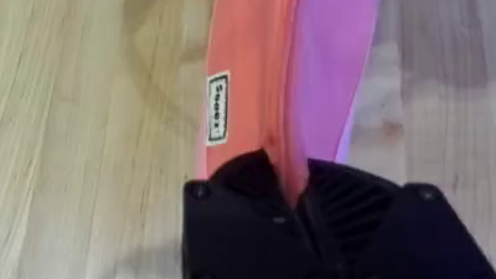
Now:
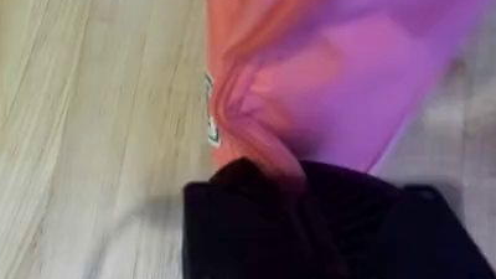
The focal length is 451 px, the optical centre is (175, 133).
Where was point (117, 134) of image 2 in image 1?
[83, 210]
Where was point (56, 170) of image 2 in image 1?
[23, 250]
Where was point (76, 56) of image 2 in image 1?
[41, 135]
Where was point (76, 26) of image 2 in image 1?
[40, 106]
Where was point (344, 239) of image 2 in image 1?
on the gripper
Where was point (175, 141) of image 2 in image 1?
[140, 214]
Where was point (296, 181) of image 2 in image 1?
on the gripper
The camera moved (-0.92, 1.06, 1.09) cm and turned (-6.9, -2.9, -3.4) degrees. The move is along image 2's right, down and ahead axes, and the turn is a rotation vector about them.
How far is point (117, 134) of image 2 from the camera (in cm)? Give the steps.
Same point in image 1: (83, 210)
Lens distortion: small
Corrected for the turn = (83, 210) rotated by (6.9, 2.9, 3.4) degrees = (105, 150)
Shift in y = 150 - 134 = 16 px
Pixels from centre = 150 - 133 = 17 px
Depth = (focal length * move down - pixels from centre * move ahead) / shift = (451 * 1.06 - 17 * 1.09) / 16 = (478.06 - 18.53) / 16 = 459.53 / 16 = 28.7 cm
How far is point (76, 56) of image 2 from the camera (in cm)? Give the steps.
Same point in image 1: (41, 135)
Lens distortion: small
Corrected for the turn = (41, 135) rotated by (6.9, 2.9, 3.4) degrees = (66, 74)
Shift in y = 74 - 56 = 18 px
Pixels from centre = 74 - 133 = -59 px
Depth = (focal length * move down - pixels from centre * move ahead) / shift = (451 * 1.06 - (-59) * 1.09) / 18 = (478.06 - (-64.31)) / 18 = 542.37 / 18 = 30.1 cm
